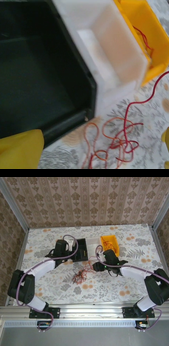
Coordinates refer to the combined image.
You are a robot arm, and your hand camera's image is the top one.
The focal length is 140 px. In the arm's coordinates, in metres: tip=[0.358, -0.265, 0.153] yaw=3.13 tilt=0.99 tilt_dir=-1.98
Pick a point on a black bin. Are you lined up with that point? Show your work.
Black bin: at (29, 77)
Going straight down, the gripper lands at: (56, 141)
Gap right in the picture ≈ -0.053 m
Gap up in the picture ≈ 0.089 m
Picture right, in the arm's axes = (cos(yaw), sin(yaw)) = (cos(3.13), sin(3.13)) = (-1.000, 0.012)
Picture up, in the arm's axes = (-sin(yaw), cos(yaw)) = (-0.012, -1.000)
Move = gap right × picture right + gap up × picture up = -0.053 × (-1.000, 0.012) + 0.089 × (-0.012, -1.000) = (0.052, -0.090) m
Target = tip + move = (0.358, -0.265) + (0.052, -0.090) = (0.410, -0.355) m
Length of the move = √(0.052² + (-0.090)²) = 0.104 m
Lined up (within 0.02 m)? 0.104 ≥ 0.02, so no
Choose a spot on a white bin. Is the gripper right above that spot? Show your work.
White bin: at (110, 42)
Going straight down, the gripper lands at: (56, 141)
Gap right in the picture ≈ 0.080 m
Gap up in the picture ≈ 0.192 m
Picture right, in the arm's axes = (cos(yaw), sin(yaw)) = (cos(3.13), sin(3.13)) = (-1.000, 0.012)
Picture up, in the arm's axes = (-sin(yaw), cos(yaw)) = (-0.012, -1.000)
Move = gap right × picture right + gap up × picture up = 0.080 × (-1.000, 0.012) + 0.192 × (-0.012, -1.000) = (-0.082, -0.191) m
Target = tip + move = (0.358, -0.265) + (-0.082, -0.191) = (0.276, -0.456) m
Length of the move = √((-0.082)² + (-0.191)²) = 0.208 m
Lined up (within 0.02 m)? 0.208 ≥ 0.02, so no
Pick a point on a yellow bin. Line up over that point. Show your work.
Yellow bin: at (161, 53)
Going straight down, the gripper lands at: (56, 141)
Gap right in the picture ≈ 0.219 m
Gap up in the picture ≈ 0.204 m
Picture right, in the arm's axes = (cos(yaw), sin(yaw)) = (cos(3.13), sin(3.13)) = (-1.000, 0.012)
Picture up, in the arm's axes = (-sin(yaw), cos(yaw)) = (-0.012, -1.000)
Move = gap right × picture right + gap up × picture up = 0.219 × (-1.000, 0.012) + 0.204 × (-0.012, -1.000) = (-0.221, -0.201) m
Target = tip + move = (0.358, -0.265) + (-0.221, -0.201) = (0.137, -0.466) m
Length of the move = √((-0.221)² + (-0.201)²) = 0.299 m
Lined up to begin with (within 0.02 m)? 0.299 ≥ 0.02, so no
